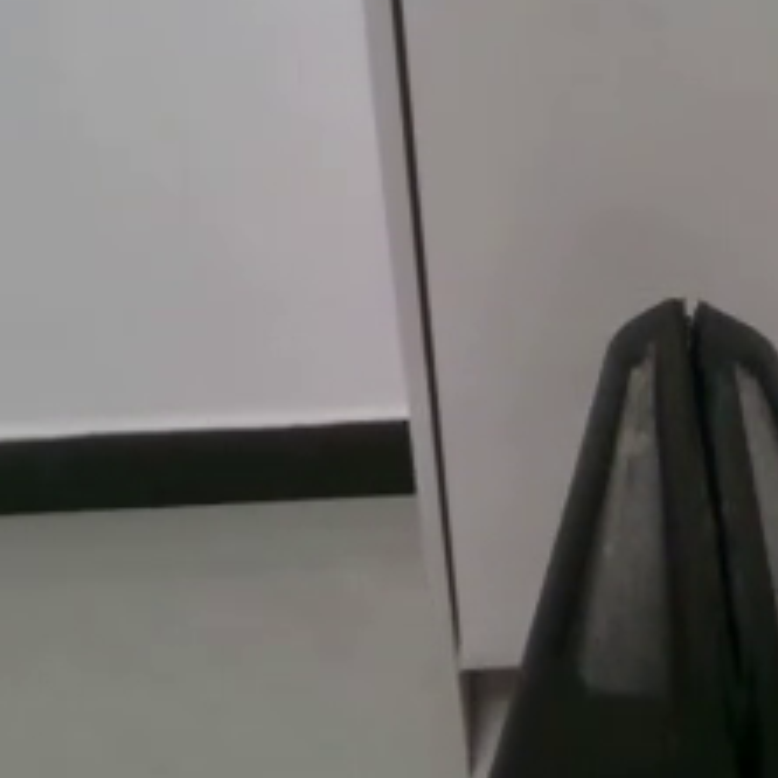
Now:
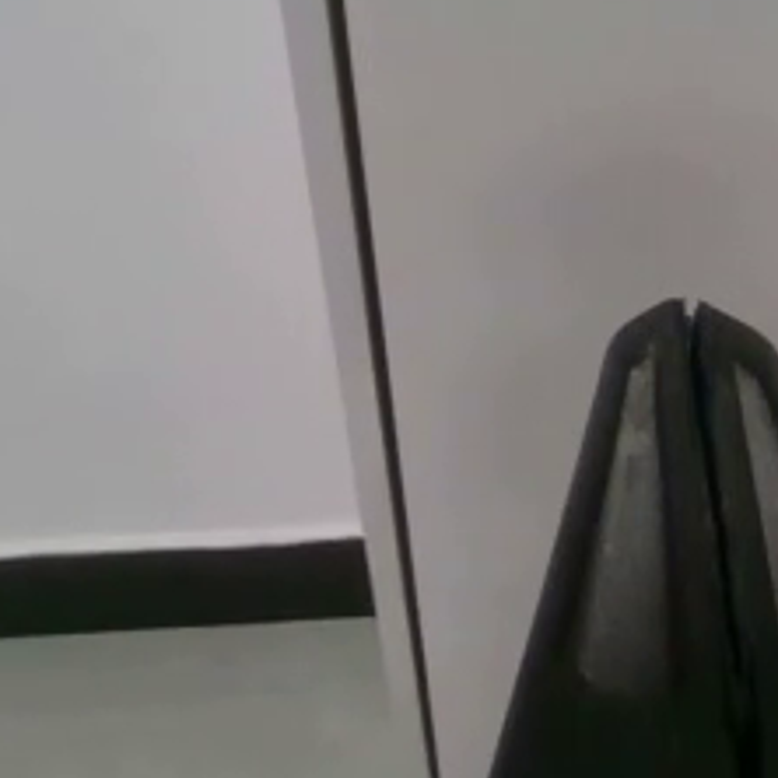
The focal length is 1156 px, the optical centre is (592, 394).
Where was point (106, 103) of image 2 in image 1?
[183, 27]
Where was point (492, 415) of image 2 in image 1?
[509, 206]
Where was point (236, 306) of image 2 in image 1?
[283, 207]
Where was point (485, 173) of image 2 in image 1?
[507, 14]
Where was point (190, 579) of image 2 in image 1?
[236, 457]
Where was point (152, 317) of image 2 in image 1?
[212, 215]
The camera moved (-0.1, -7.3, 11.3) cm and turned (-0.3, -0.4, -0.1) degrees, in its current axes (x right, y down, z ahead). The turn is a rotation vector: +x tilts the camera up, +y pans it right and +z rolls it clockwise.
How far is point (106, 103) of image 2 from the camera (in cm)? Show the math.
Same point in image 1: (183, 27)
Lens distortion: small
With the camera's turn undone = (183, 27) rotated by (0.3, 0.4, 0.1) degrees = (192, 21)
Disparity in x = 192 - 106 = 86 px
Pixels from centre = 192 - 592 = -400 px
Depth = (focal length × move right - pixels from centre × move ahead) / disparity = (1156 × (-0.1) - (-400) × 11.3) / 86 = (-115.6 - (-4520)) / 86 = 4404.4 / 86 = 51.2 cm
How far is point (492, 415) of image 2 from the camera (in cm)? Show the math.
Same point in image 1: (509, 206)
Lens distortion: small
With the camera's turn undone = (509, 206) rotated by (0.3, 0.4, 0.1) degrees = (517, 200)
Disparity in y = 200 - 415 = -215 px
Pixels from centre = 200 - 394 = -194 px
Depth = (focal length × move down - pixels from centre × move ahead) / disparity = (1156 × (-7.3) - (-194) × 11.3) / (-215) = (-8438.8 - (-2192.2)) / (-215) = -6246.6 / (-215) = 29.1 cm
